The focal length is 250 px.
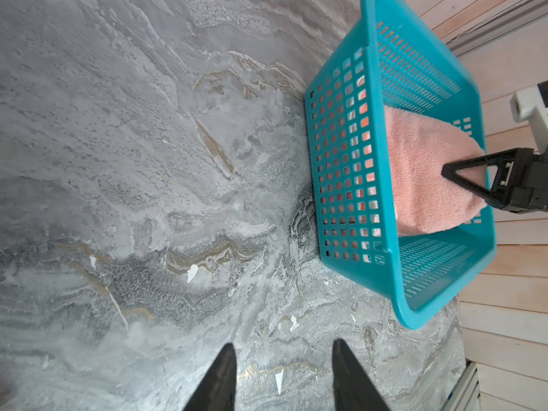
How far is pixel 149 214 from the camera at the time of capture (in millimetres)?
178

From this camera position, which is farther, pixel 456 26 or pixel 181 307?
pixel 456 26

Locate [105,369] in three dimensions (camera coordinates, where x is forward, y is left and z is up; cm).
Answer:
(15.4, 10.3, -9.4)

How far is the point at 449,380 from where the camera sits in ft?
1.60

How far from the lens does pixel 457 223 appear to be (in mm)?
339

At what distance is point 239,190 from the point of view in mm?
224

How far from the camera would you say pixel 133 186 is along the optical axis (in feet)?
0.57

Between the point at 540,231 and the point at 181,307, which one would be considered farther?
the point at 540,231

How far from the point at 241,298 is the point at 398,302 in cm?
12.5

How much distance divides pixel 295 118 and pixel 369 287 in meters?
0.18

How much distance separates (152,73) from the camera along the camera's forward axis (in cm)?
18.8

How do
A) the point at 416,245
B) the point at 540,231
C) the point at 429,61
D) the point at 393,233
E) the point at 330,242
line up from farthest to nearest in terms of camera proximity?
1. the point at 540,231
2. the point at 416,245
3. the point at 429,61
4. the point at 330,242
5. the point at 393,233

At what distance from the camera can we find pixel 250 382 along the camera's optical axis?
213 mm

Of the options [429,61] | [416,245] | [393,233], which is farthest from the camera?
[416,245]

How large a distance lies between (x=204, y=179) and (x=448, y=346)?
1.953 ft

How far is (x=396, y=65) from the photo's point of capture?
11.57 inches

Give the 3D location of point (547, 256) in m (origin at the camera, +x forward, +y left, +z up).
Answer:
(0.504, -0.582, -0.101)

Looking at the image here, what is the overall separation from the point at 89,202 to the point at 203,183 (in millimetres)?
74

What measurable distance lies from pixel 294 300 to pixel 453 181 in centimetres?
26.4

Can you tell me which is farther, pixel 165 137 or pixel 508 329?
pixel 508 329

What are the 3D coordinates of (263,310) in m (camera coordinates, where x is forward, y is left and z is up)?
(0.228, 0.009, -0.091)

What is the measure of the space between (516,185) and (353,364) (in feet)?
1.11

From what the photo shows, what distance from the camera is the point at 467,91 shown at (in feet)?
1.21
